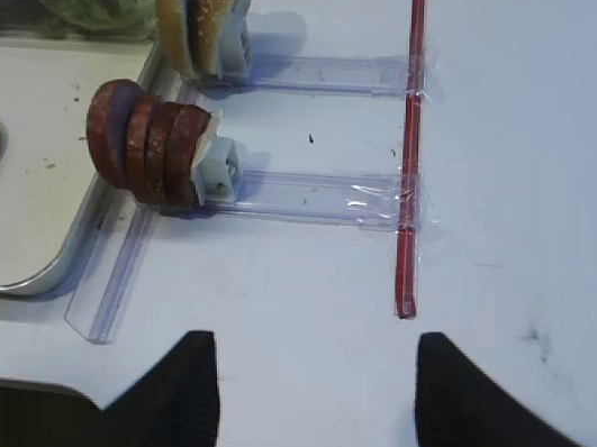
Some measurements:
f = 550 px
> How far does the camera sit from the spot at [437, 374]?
~0.099 m.
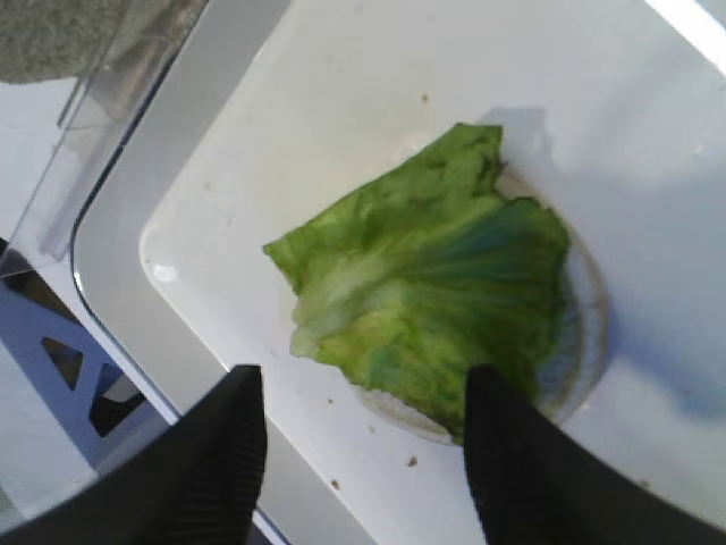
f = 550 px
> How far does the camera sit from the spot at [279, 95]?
~0.185 m.
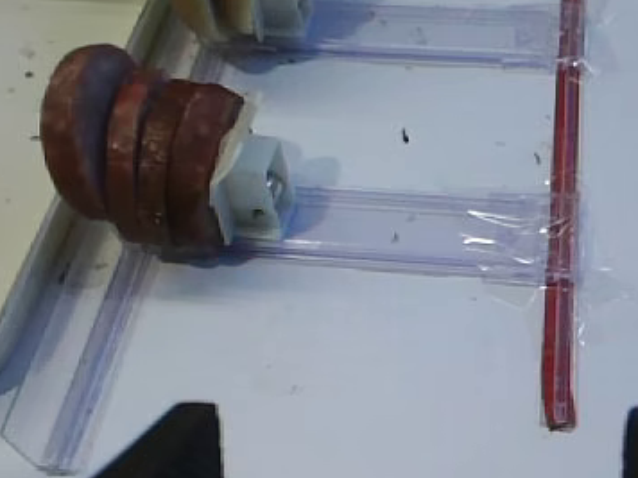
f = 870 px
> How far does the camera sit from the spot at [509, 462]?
~0.288 m.
